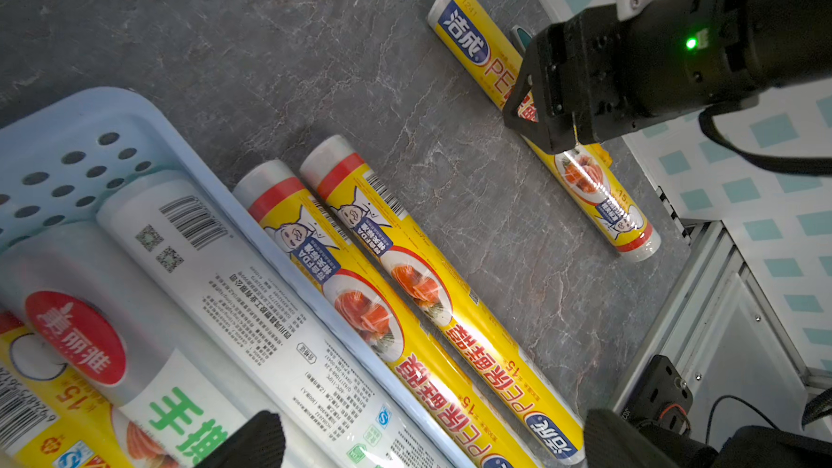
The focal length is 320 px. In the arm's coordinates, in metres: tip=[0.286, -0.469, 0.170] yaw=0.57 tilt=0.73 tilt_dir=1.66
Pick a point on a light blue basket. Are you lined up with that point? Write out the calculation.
Light blue basket: pixel (91, 152)
Where the gripper would land, going straight down: (360, 368)
Offset right in the picture ≈ -0.124 m
Offset up in the picture ≈ 0.097 m
Picture right, in the arm's axes = (cos(yaw), sin(yaw)) = (cos(0.57), sin(0.57)) = (0.842, 0.540)
Picture up, in the arm's axes = (-sin(yaw), cos(yaw)) = (-0.540, 0.842)
Move = offset right * picture right + offset up * picture up = -0.124 * (0.842, 0.540) + 0.097 * (-0.540, 0.842) = (-0.157, 0.015) m
Goal = tip + move = (0.286, -0.469) + (-0.157, 0.015) = (0.129, -0.454) m
Length of the move = sqrt((-0.157)^2 + 0.015^2) = 0.158 m
Lined up (within 0.02 m)? 0.158 >= 0.02, so no
